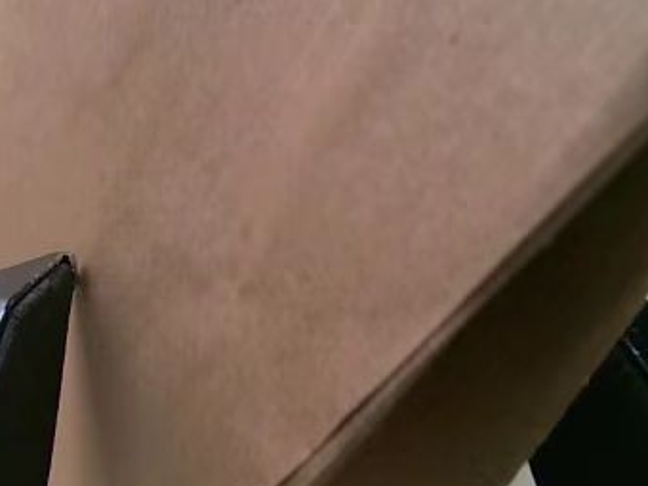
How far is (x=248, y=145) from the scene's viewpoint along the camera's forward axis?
76 mm

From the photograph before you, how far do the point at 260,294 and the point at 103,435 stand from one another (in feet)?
0.113

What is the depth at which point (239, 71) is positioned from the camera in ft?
0.257

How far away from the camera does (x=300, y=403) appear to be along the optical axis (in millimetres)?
66

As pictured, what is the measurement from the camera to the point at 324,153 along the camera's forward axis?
68 mm

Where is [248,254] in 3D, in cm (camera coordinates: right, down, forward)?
(-0.8, 0.1, 7.4)

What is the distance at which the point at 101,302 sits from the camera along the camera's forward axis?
0.302ft

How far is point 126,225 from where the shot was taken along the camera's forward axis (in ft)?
0.294

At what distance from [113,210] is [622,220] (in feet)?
0.190

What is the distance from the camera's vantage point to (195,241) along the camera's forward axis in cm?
8.0

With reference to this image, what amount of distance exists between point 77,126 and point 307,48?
4.2 cm

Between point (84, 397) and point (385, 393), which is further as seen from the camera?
point (84, 397)

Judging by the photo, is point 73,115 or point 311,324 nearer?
point 311,324

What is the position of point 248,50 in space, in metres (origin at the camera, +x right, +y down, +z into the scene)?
(-0.008, -0.020, 0.078)

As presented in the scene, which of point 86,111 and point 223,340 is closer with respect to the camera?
point 223,340

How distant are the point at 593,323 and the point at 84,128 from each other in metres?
0.066

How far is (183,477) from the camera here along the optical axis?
0.253 ft

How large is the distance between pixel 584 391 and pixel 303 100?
4.0 cm

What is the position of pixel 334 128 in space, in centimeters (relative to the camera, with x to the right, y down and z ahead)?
(0.1, -1.0, 6.7)

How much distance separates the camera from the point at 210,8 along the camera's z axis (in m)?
0.082
